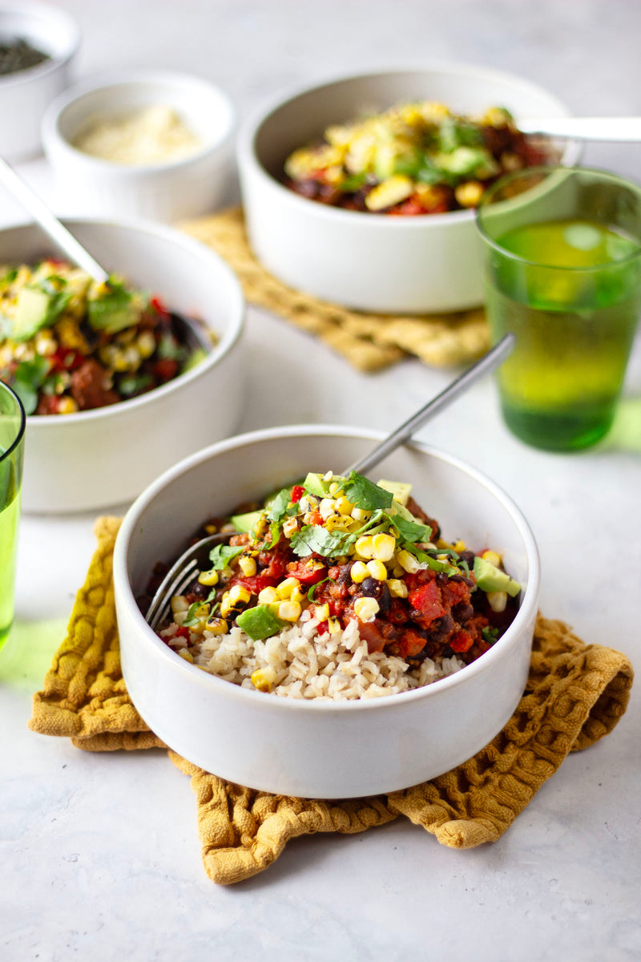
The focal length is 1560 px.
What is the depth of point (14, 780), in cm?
57.4
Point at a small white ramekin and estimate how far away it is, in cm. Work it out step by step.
Location: (146, 179)
Edges: (44, 149), (231, 145)
Size in pixels = sqrt((231 - 44)**2 + (149 - 145)**2) = 187 px
Real size ~ 10.5 cm
Distance = focal length * real size / size in pixels = 1560 * 10.5 / 187 = 87.6 cm
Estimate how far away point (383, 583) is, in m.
0.549
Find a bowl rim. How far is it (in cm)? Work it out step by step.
Location: (316, 704)
Edges: (114, 563), (538, 595)
Size in pixels = sqrt((538 - 114)**2 + (595 - 563)**2) = 425 px
Real size ~ 14.9 cm
Distance = focal length * real size / size in pixels = 1560 * 14.9 / 425 = 54.7 cm
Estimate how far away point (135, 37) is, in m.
1.102
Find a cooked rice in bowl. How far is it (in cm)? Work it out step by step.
Location: (308, 664)
Edges: (160, 635), (463, 667)
Size in pixels = sqrt((463 - 160)**2 + (667 - 635)**2) = 305 px
Real size ~ 10.7 cm
Distance = focal length * real size / size in pixels = 1560 * 10.7 / 305 = 54.7 cm
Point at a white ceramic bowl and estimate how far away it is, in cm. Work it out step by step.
Location: (318, 725)
Edges: (114, 569), (523, 688)
Size in pixels = sqrt((523 - 114)**2 + (688 - 569)**2) = 426 px
Real size ~ 14.7 cm
Distance = focal length * real size / size in pixels = 1560 * 14.7 / 426 = 53.8 cm
